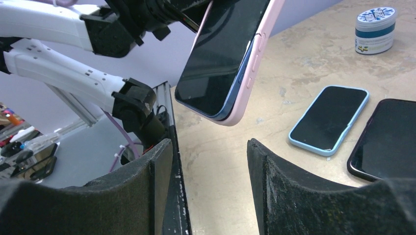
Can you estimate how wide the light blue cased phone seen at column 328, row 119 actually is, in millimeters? 81 millimeters
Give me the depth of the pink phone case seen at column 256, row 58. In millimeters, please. 142 millimeters
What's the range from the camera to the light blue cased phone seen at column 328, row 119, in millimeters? 346 millimeters
